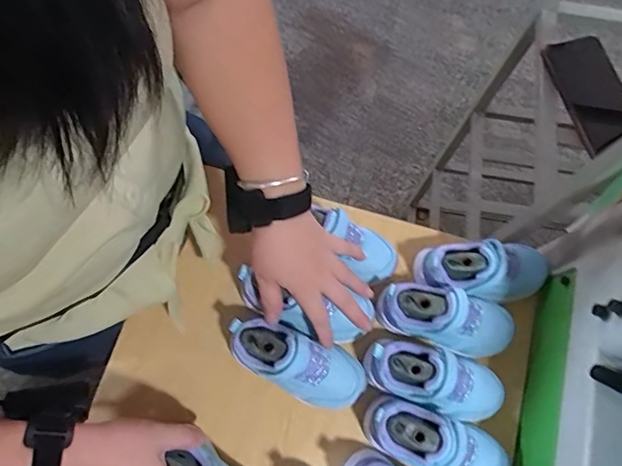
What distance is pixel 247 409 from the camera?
55.8 cm

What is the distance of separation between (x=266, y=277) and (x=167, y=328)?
18.4 cm

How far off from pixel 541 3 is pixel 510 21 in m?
0.111

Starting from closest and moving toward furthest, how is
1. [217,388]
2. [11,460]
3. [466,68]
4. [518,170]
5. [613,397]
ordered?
[11,460] < [613,397] < [217,388] < [518,170] < [466,68]

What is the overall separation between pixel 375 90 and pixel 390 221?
1.076 metres

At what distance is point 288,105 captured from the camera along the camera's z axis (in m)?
0.437

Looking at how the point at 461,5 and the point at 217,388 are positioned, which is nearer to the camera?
the point at 217,388

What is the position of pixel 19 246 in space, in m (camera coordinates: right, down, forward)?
(-0.153, 0.007, 0.253)

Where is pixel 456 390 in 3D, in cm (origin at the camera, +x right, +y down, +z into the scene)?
(15.4, 16.7, 51.0)

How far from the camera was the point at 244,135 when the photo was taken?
1.408 ft

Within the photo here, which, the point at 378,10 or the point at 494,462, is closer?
the point at 494,462

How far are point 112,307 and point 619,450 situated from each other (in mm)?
476

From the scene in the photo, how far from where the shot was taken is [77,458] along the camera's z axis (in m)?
0.407

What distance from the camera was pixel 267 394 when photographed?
1.856 feet

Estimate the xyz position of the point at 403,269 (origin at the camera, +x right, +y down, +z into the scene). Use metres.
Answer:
(0.116, 0.046, 0.604)

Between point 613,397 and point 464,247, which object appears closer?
point 613,397

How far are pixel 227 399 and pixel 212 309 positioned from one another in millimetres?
106

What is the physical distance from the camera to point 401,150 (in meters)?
1.517

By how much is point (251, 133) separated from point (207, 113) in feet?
0.147

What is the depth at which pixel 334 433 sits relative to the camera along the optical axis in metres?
0.548

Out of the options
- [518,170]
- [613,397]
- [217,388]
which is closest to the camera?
[613,397]

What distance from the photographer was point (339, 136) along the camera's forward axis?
1.527 meters

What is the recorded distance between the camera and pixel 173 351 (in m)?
0.577
